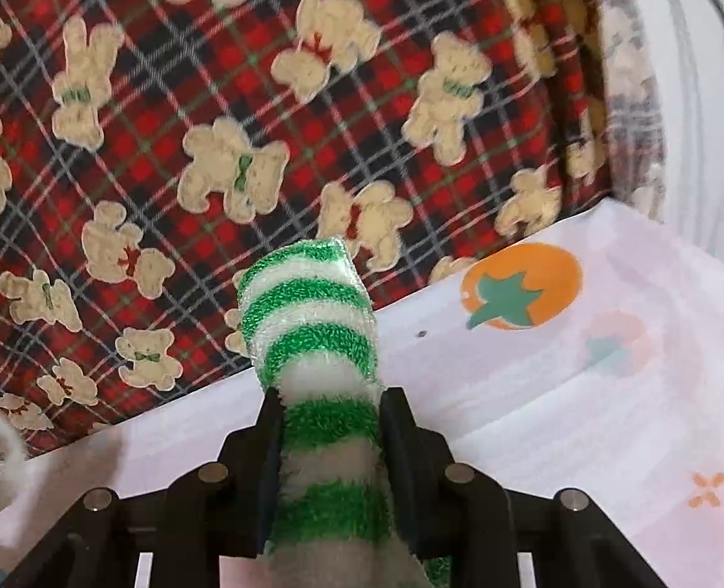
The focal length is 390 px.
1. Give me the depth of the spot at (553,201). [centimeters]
27.7 cm.
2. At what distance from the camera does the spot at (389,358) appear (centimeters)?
25.2 cm.
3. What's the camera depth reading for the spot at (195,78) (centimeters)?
18.5 cm.
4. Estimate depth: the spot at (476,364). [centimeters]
21.8 cm.
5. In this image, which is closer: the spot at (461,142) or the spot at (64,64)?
The spot at (64,64).
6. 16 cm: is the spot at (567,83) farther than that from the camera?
Yes.
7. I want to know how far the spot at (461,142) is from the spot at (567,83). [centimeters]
9.7 cm.
